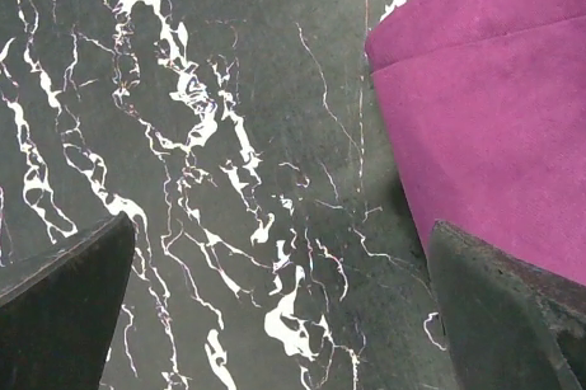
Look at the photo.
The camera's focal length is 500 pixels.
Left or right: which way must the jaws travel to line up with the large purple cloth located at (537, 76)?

right

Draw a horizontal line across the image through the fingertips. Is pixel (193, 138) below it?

no

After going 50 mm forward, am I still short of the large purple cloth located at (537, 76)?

yes

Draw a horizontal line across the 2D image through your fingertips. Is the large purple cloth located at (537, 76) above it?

yes

